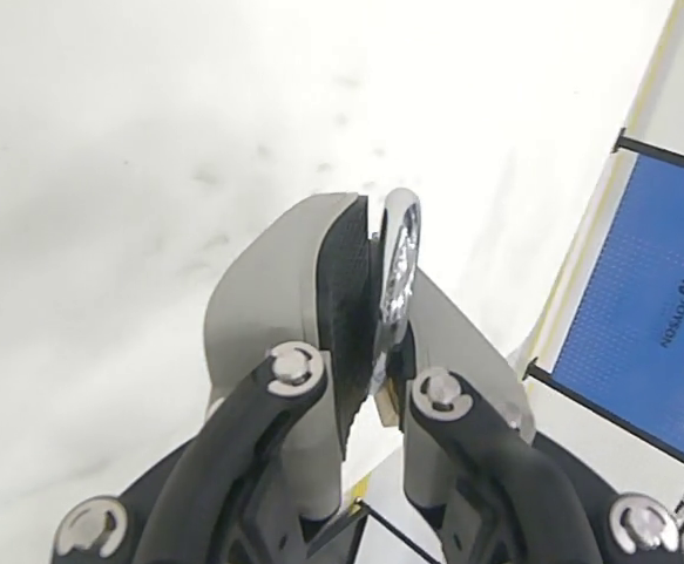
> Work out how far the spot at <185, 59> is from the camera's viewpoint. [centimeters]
It's about 14.1 cm away.
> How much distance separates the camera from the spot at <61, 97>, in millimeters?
It's roughly 124 mm from the lens.
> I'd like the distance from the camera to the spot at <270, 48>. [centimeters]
15.8 cm or so.
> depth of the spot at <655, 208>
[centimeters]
Approximately 271.8 cm.
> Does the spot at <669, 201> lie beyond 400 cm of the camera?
nope
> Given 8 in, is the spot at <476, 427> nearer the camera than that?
yep
